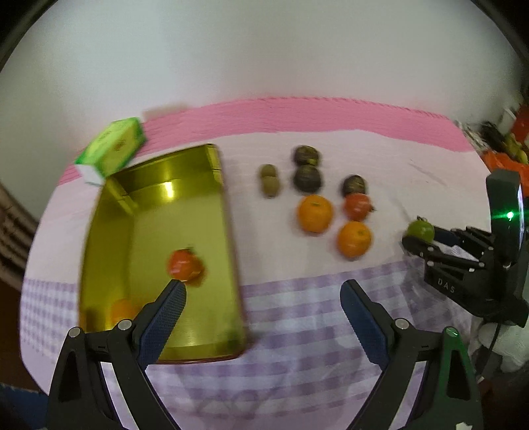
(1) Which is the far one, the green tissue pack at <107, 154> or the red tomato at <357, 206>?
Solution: the green tissue pack
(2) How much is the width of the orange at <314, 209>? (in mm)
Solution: 37 millimetres
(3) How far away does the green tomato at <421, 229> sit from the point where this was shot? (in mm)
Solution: 180 millimetres
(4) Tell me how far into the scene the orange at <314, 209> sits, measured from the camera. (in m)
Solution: 0.198 metres
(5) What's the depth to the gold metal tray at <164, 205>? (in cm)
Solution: 24.7 centimetres
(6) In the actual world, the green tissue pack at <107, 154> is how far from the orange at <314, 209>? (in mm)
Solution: 335 millimetres
